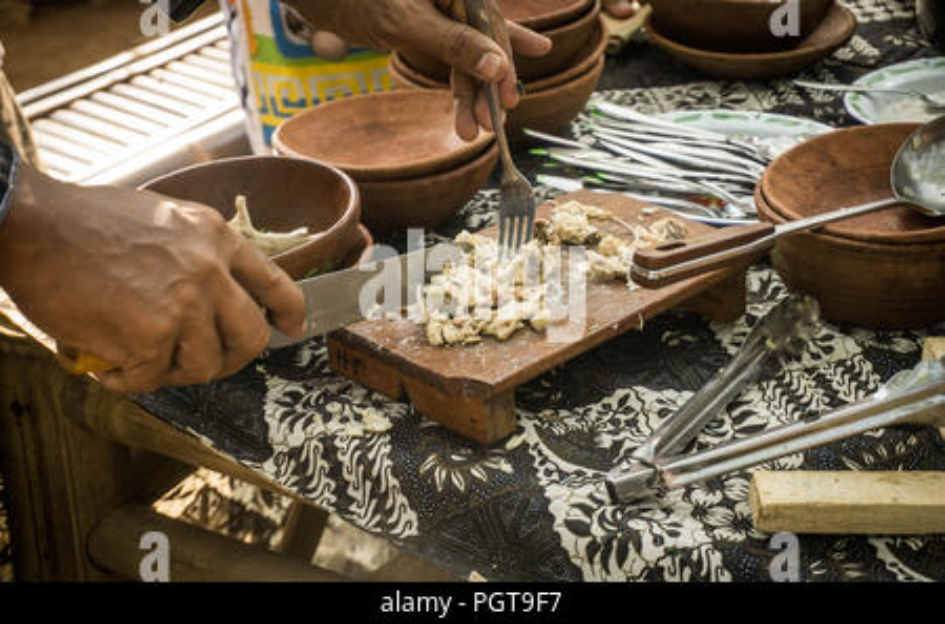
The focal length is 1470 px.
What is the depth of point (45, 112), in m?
1.69
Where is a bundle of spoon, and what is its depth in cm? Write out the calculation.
Pixel: (660, 164)
Opposite edges: (526, 131), (757, 183)
Span in pixels = √((757 − 526)² + (183 − 131)²) = 237 px
Actual span ≈ 21.1 cm
Distance from the camera = focal length × actual span ÷ span in pixels = 1470 × 21.1 ÷ 237 = 130.9 cm
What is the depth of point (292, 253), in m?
1.07
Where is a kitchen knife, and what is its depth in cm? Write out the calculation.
Pixel: (330, 299)
Opposite edges: (70, 370), (456, 257)
Span in pixels = √((456 − 70)² + (370 − 257)²) = 402 px
Actual span ≈ 28.9 cm
Distance from the camera = focal length × actual span ÷ span in pixels = 1470 × 28.9 ÷ 402 = 105.7 cm
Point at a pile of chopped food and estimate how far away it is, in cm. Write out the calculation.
Pixel: (528, 274)
Opposite edges: (416, 320), (673, 219)
Span in pixels = √((673 − 416)² + (320 − 219)²) = 276 px
Actual span ≈ 20.3 cm
Distance from the camera = focal length × actual span ÷ span in pixels = 1470 × 20.3 ÷ 276 = 108.1 cm
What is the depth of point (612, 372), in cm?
108.0
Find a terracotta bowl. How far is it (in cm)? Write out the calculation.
Pixel: (381, 135)
Opposite edges: (276, 135), (492, 137)
Span in pixels = √((492 − 276)² + (137 − 135)²) = 216 px
Actual span ≈ 19.2 cm
Distance from the camera = focal length × actual span ÷ span in pixels = 1470 × 19.2 ÷ 216 = 130.7 cm
